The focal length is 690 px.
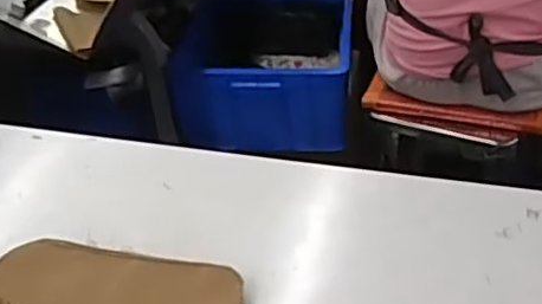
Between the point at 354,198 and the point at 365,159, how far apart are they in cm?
100.7

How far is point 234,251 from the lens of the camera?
0.548 m

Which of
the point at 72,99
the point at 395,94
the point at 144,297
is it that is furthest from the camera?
the point at 72,99

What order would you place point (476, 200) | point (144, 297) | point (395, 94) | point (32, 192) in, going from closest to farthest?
point (144, 297)
point (476, 200)
point (32, 192)
point (395, 94)

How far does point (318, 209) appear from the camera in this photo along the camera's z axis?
56.8 centimetres

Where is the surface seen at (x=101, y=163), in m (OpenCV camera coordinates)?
(-0.158, 0.011, 0.662)

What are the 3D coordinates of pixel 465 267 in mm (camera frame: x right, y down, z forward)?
(149, 89, 519)

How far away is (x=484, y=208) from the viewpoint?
0.567 meters

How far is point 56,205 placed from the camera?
2.037 ft

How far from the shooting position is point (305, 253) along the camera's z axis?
535mm

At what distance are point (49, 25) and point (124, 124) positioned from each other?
338mm

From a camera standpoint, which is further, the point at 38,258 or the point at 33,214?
the point at 33,214

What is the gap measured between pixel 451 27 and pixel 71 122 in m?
0.725

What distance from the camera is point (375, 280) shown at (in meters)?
0.519

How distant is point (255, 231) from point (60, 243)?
0.148m

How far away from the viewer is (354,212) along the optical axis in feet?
1.857

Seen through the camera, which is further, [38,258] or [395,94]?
[395,94]

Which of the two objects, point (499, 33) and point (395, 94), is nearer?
point (499, 33)

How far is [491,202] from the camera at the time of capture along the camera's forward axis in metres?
0.572

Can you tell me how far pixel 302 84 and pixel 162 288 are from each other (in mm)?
832

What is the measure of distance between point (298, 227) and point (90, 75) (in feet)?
2.906

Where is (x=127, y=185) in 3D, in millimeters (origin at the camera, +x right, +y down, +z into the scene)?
(-128, 29, 633)

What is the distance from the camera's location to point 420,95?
1.142 meters
